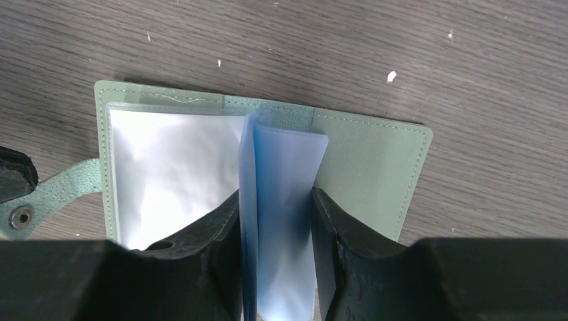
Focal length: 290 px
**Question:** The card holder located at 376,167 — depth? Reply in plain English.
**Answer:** The range from the camera to the card holder located at 376,167 is 15.0 centimetres.

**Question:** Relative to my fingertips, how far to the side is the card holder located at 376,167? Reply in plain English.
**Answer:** For the fingers to line up with the card holder located at 376,167, the hand should shift 5.0 centimetres right.

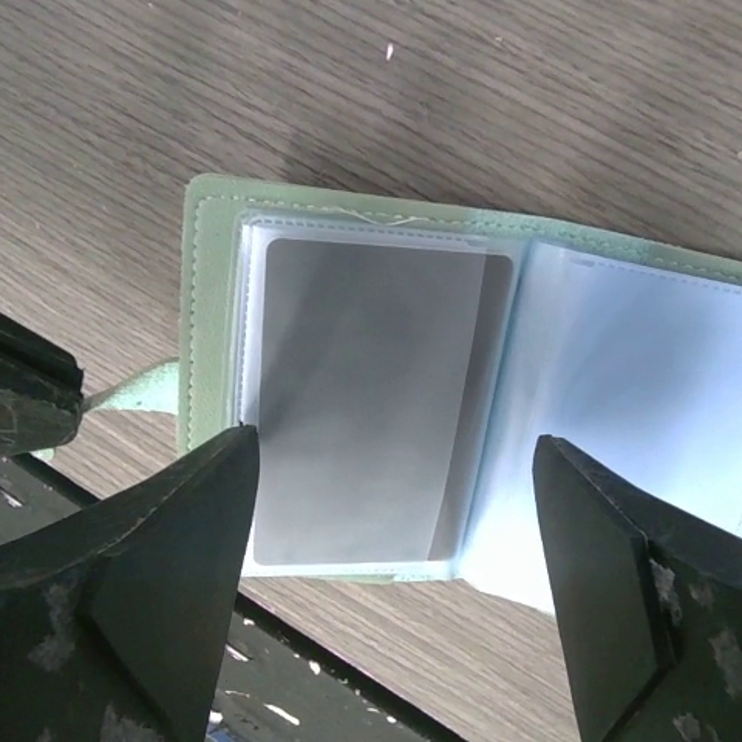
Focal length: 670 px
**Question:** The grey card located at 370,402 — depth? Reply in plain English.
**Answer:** The range from the camera to the grey card located at 370,402 is 15.5 centimetres.

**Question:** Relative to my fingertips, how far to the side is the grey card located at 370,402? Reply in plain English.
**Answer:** For the fingers to line up with the grey card located at 370,402, the hand should shift 0.4 centimetres left.

